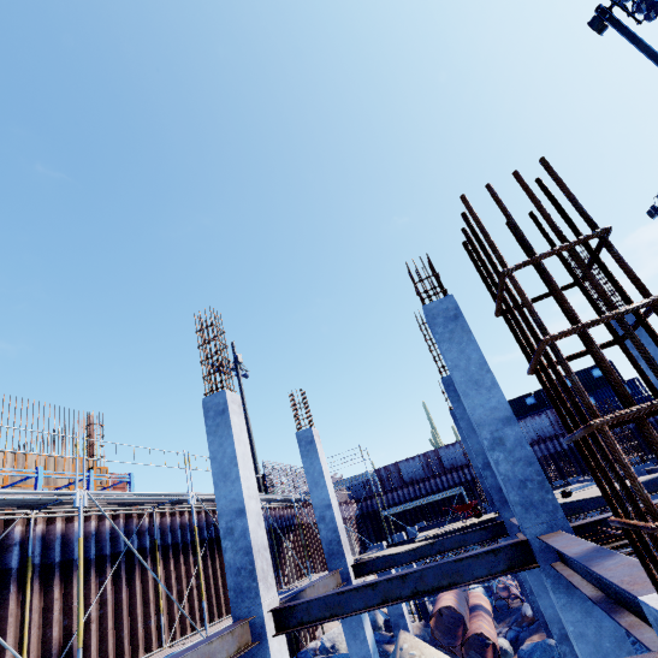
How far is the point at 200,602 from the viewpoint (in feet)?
41.8

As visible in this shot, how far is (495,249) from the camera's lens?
6.62 ft

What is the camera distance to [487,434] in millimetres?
6134

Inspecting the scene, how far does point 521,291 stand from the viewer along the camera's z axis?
1.88m

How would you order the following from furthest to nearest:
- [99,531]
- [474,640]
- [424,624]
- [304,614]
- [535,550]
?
[424,624] > [474,640] > [99,531] > [304,614] > [535,550]

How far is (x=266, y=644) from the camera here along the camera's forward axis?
595 centimetres

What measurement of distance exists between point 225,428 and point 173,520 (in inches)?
314

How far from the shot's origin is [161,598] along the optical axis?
1130 cm

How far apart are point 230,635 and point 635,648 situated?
1240 centimetres

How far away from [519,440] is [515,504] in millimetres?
952

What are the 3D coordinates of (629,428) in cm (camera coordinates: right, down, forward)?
(2359, 797, 2986)

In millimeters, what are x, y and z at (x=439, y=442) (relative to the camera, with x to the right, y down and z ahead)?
(13527, 14020, 46307)

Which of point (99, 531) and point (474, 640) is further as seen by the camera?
point (474, 640)

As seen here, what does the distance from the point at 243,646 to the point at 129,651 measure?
6738mm

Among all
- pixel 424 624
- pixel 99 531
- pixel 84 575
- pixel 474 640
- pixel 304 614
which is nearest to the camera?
pixel 304 614

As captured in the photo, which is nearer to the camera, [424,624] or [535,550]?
[535,550]

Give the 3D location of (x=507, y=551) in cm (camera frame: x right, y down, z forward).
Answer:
(270, 340, 565)

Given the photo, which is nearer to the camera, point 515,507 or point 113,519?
point 515,507

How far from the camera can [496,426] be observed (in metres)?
6.14

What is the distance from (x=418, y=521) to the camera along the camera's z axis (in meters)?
32.1

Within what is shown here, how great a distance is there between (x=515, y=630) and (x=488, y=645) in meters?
2.29

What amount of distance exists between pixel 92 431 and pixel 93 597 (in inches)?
388

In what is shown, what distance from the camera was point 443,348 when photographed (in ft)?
22.8
